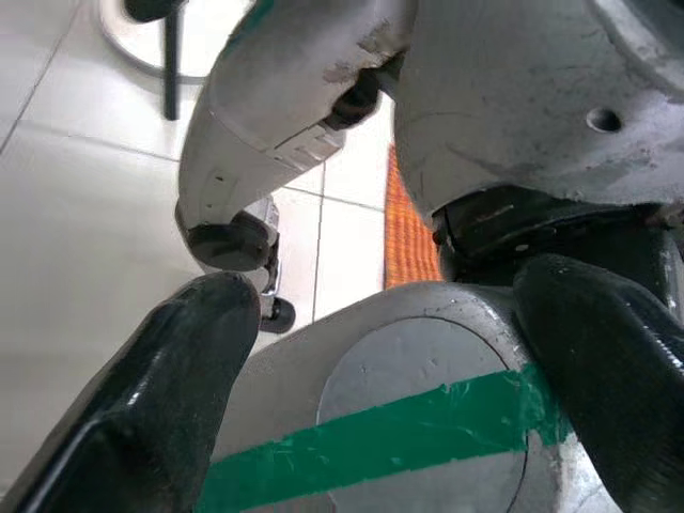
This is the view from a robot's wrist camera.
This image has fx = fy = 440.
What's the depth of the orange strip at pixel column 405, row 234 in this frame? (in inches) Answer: Maybe 34.2 in.
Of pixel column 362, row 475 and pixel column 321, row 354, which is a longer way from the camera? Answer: I think pixel column 321, row 354.
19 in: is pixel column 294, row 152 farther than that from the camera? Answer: nope
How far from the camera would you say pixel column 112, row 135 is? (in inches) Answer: Approximately 30.1 in.
